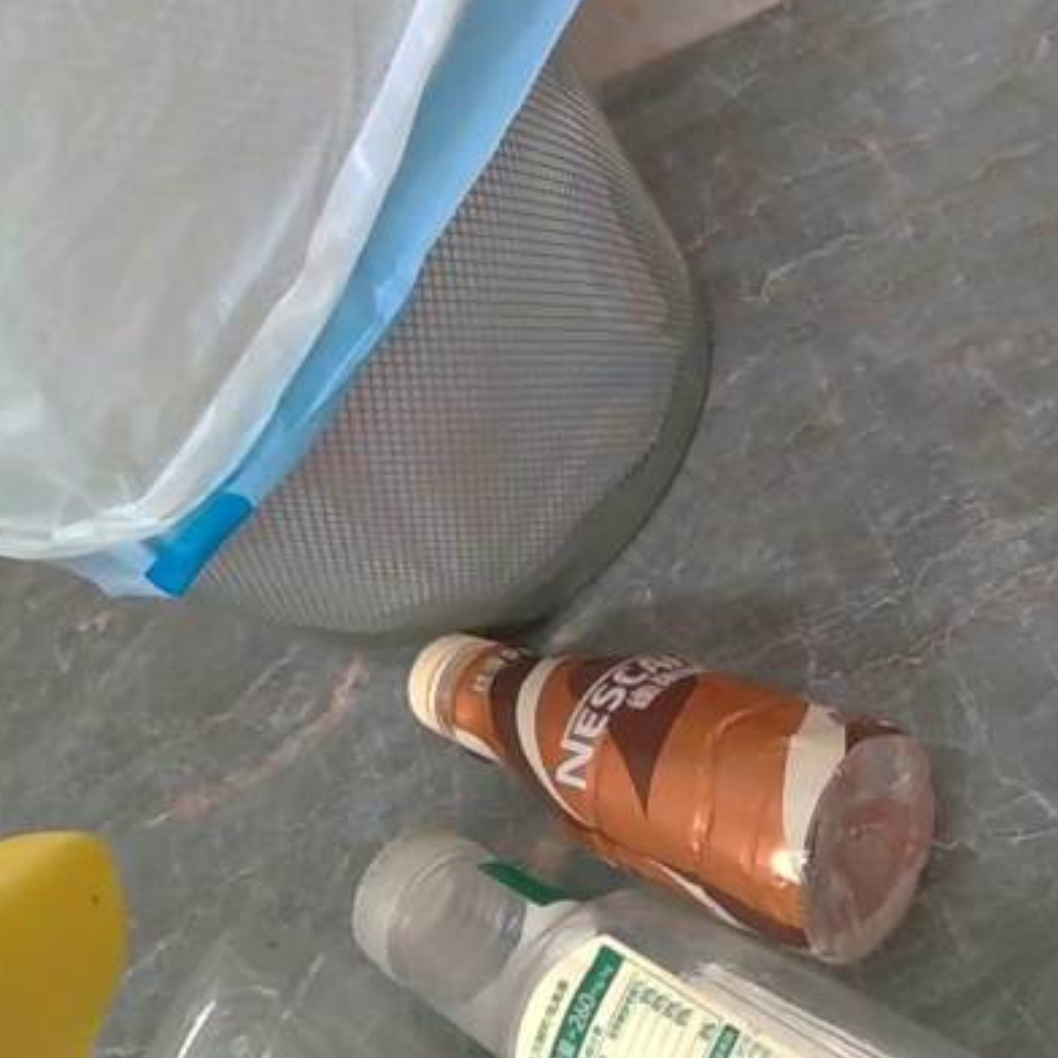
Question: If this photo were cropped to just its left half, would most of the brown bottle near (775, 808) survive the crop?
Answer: no

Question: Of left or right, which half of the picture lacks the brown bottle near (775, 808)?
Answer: left

